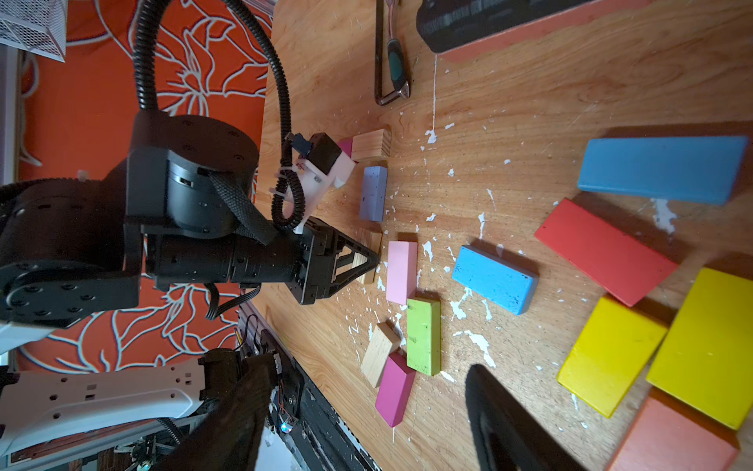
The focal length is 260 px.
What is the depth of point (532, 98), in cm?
20.3
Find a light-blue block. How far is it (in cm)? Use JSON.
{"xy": [484, 273], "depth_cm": 20.7}
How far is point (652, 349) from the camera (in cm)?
13.7
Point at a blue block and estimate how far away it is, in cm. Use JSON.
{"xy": [668, 179], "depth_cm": 13.7}
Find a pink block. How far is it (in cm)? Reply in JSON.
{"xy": [398, 375], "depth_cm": 26.8}
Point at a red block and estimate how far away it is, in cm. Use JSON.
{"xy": [618, 262], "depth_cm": 14.8}
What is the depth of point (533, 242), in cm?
19.5
